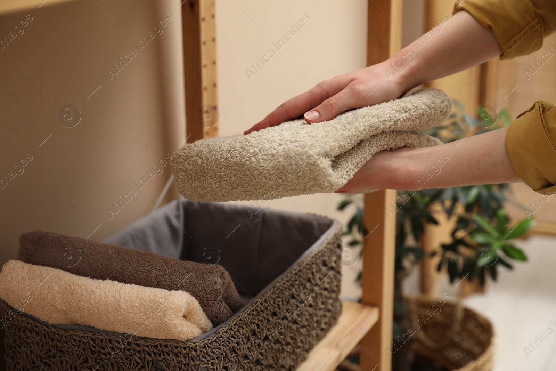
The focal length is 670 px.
| viewer distance to the brown folded towel seen at (134,269) | 718 mm. |
| the terry cloth towel seen at (305,151) camera depth | 648 mm. |
| true distance the brown folded towel seen at (134,269) to the terry cloth towel seen at (305,151) | 230 mm. |
